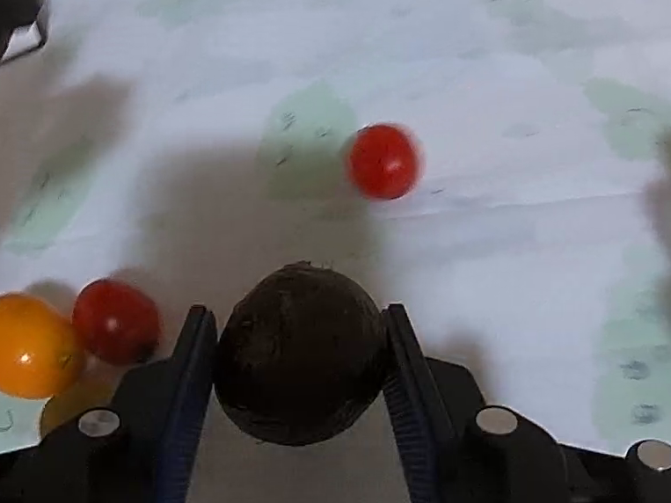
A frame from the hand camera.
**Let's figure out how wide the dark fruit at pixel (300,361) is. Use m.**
Best guess: 0.035m.

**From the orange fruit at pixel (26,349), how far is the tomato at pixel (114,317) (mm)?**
31mm or so.

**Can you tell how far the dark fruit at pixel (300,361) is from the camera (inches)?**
The depth is 4.0in.

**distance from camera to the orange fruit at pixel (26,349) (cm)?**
14.8cm, roughly.

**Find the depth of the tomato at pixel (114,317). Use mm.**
Its depth is about 155mm.

